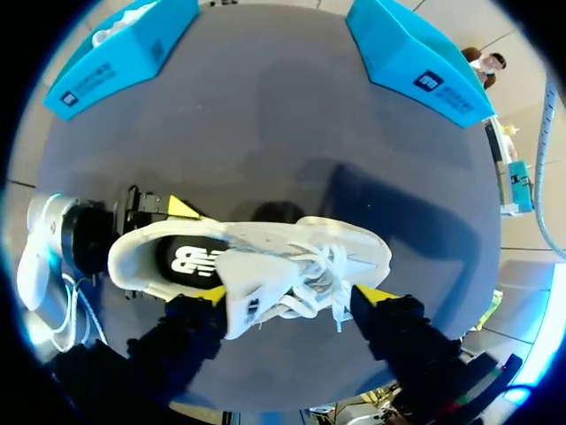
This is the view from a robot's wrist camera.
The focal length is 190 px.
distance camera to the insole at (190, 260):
169 mm.
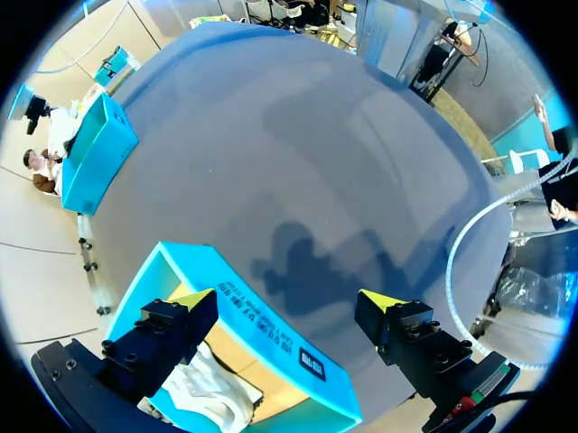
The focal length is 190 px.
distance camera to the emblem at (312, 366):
215 mm.
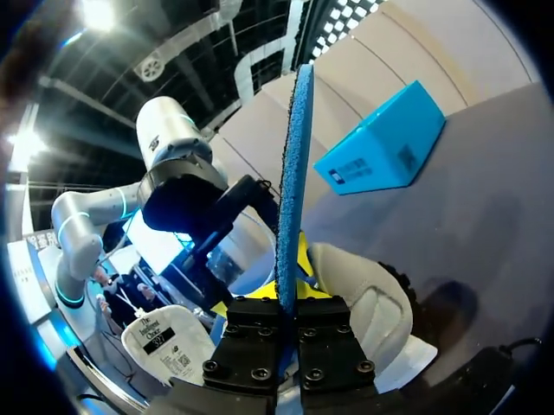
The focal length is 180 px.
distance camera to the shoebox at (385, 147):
282 mm.
